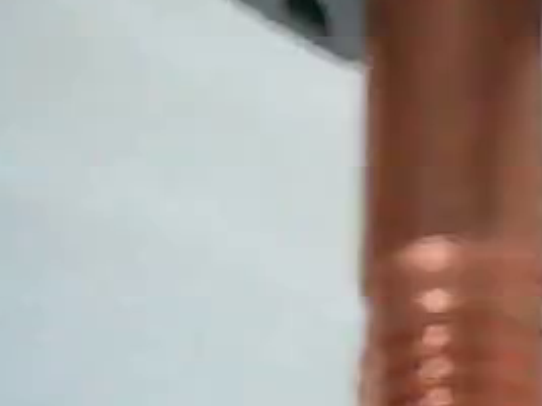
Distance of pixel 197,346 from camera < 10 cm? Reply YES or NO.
NO
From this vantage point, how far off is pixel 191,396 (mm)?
207 mm
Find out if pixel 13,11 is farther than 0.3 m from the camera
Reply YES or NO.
NO
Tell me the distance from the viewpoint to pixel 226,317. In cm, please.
19.8 cm
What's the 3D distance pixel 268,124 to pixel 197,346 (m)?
0.053 m
